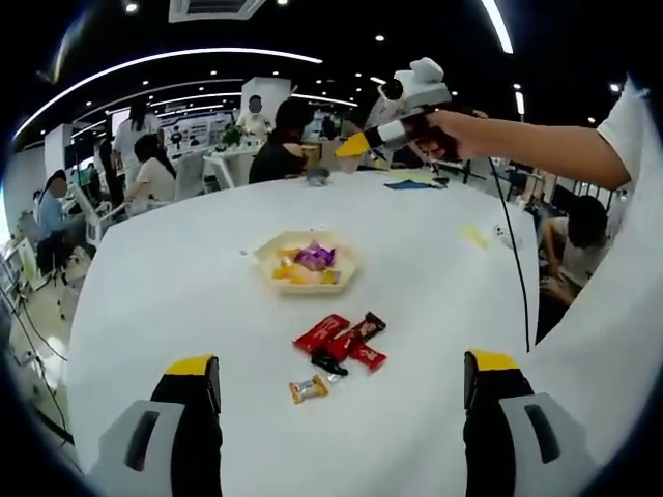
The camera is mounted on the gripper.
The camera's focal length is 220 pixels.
Q1. How far away does the spot at pixel (255, 227) sit from the point where this was shot, in m? Leave out the unit.
A1. 0.58

Q2. what depth is the spot at pixel (270, 104) at
[m] Leave out the unit.
A2. 4.46

Q3. What's the distance between the spot at pixel (255, 227) and the spot at pixel (369, 161), in m? Leave out the unit.
A3. 1.19

Q4. Give me the depth of the spot at pixel (366, 82). [m] Leave out the unit.
A4. 4.30

Q5. Let me know whether the spot at pixel (436, 254) is farther from the camera than 0.3 m.
A5. yes

Q6. How far does the spot at pixel (369, 161) lie from the point of view of this shot, in m? Leave out the unit.
A6. 1.50

Q7. Camera-to-spot at pixel (191, 143) range, in m? Leave out the unit.
A7. 4.42

